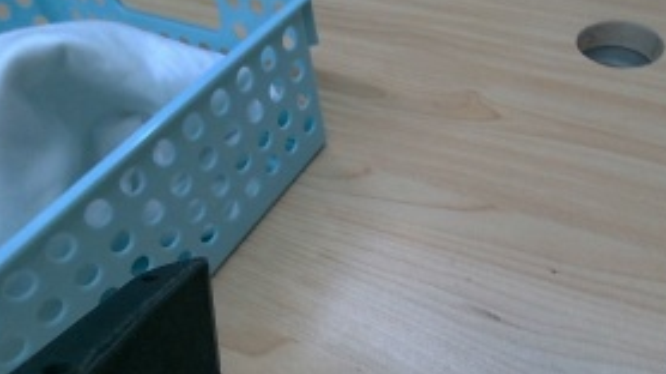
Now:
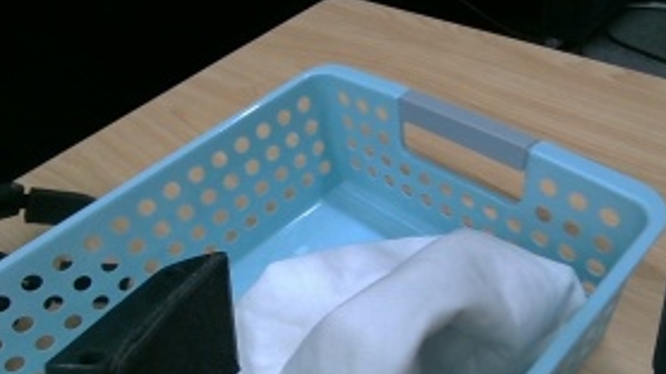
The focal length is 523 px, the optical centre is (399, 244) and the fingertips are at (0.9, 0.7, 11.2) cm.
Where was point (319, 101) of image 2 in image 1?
out of view
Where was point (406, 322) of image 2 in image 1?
out of view
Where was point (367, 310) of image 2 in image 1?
out of view
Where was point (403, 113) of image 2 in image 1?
out of view
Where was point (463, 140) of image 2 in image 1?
out of view
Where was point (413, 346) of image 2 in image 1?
[2, 71]
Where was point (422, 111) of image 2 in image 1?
out of view
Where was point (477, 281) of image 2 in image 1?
[107, 42]
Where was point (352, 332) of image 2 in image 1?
out of view
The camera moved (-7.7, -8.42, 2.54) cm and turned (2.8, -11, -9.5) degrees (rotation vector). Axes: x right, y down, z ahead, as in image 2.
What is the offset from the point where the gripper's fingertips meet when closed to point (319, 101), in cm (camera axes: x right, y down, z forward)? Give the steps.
Same point in image 1: out of view, so can't triangulate
Depth ≈ 30.6 cm
Right of the camera = (x - centre x) * depth / focal length = (319 - 399) * 30.6 / 523 = -4.7 cm
Down from the camera = (y - centre y) * depth / focal length = (101 - 244) * 30.6 / 523 = -8.4 cm
Offset = (right, down, depth) - fingertips = (-4.7, -8.4, 30.6) - (0.9, 0.7, 11.2) = (-5.6, -9.1, 19.4) cm
Between the fingers? no
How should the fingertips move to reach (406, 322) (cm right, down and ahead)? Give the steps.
Same point in image 1: out of view, so can't triangulate
Depth ≈ 14.4 cm
Right of the camera = (x - centre x) * depth / focal length = (406 - 399) * 14.4 / 523 = 0.2 cm
Down from the camera = (y - centre y) * depth / focal length = (322 - 244) * 14.4 / 523 = 2.1 cm
Offset = (right, down, depth) - fingertips = (0.2, 2.1, 14.4) - (0.9, 0.7, 11.2) = (-0.7, 1.4, 3.2) cm
Between the fingers? no
